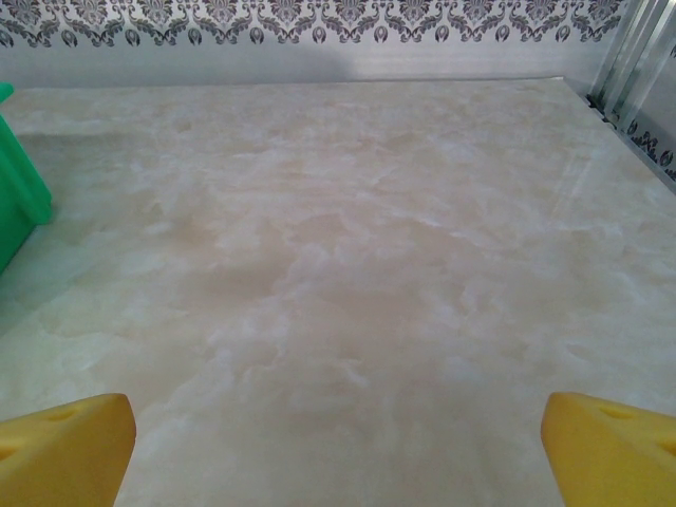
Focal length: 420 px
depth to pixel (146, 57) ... 40.6 centimetres
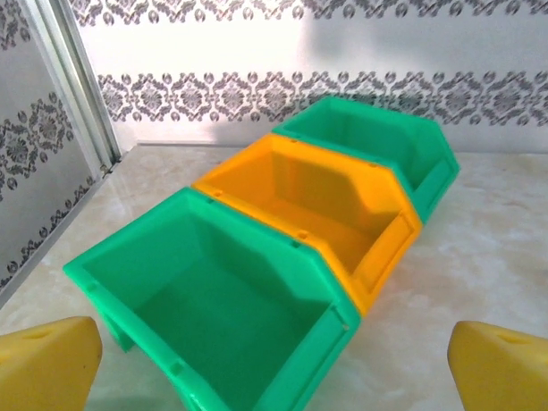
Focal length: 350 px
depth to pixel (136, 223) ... 28.1 centimetres
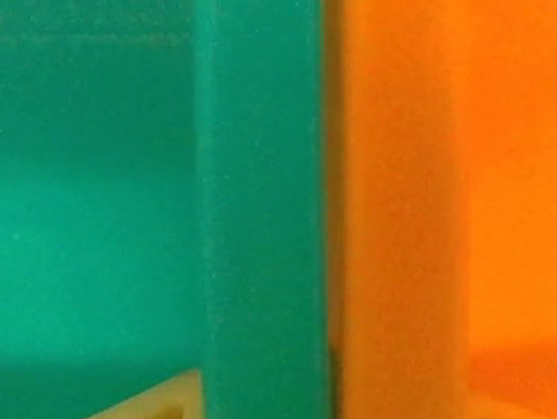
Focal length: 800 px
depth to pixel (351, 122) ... 6.2 centimetres
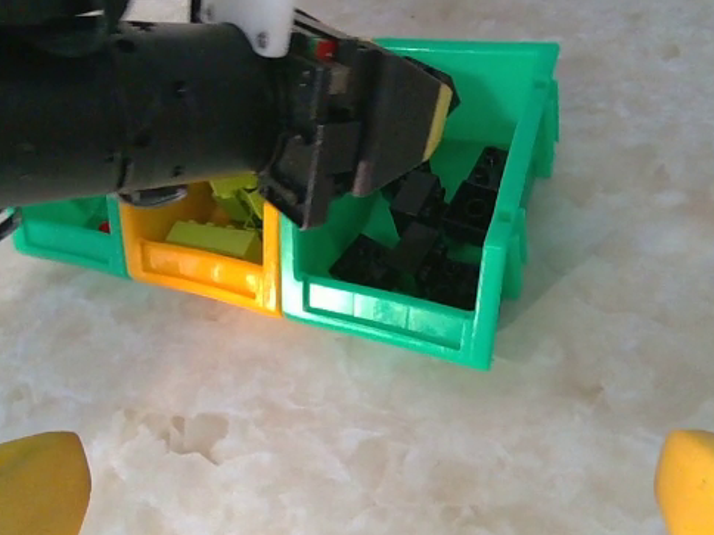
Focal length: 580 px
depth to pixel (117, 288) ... 42.8 centimetres
